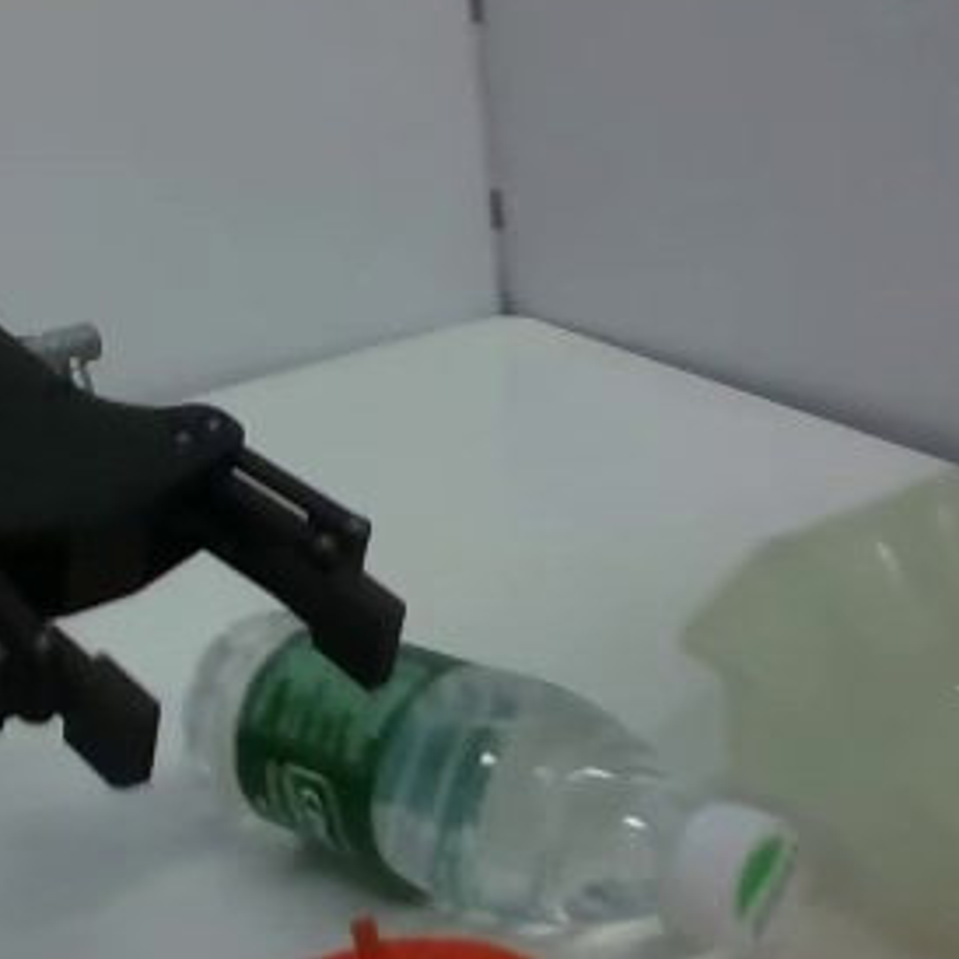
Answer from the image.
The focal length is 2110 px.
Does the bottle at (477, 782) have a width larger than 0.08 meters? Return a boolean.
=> False
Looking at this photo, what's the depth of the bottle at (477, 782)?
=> 50.9 centimeters.
